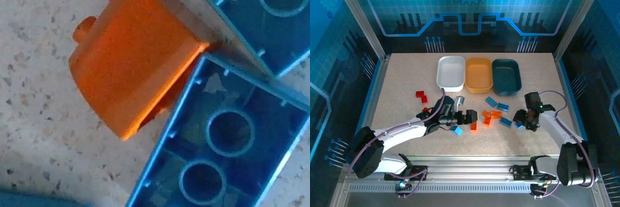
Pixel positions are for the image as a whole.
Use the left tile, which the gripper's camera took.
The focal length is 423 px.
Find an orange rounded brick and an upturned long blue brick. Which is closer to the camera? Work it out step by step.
Orange rounded brick: pixel (133, 55), depth: about 10.2 cm
Upturned long blue brick: pixel (210, 173), depth: about 12.2 cm
Comparison: 10.2 < 12.2
Closer: orange rounded brick
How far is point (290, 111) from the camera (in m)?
0.11
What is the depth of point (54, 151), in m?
0.14
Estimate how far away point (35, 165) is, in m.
0.15
